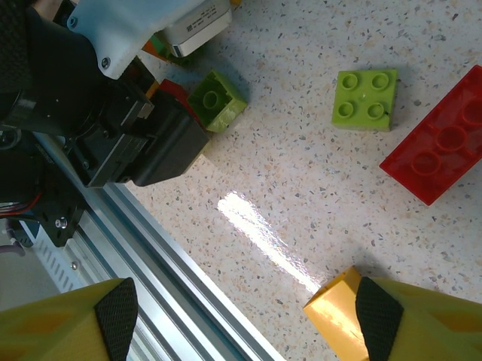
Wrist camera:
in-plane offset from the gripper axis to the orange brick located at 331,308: 4.8 cm to the right, then 6.2 cm down
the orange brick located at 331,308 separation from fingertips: 9.1 cm
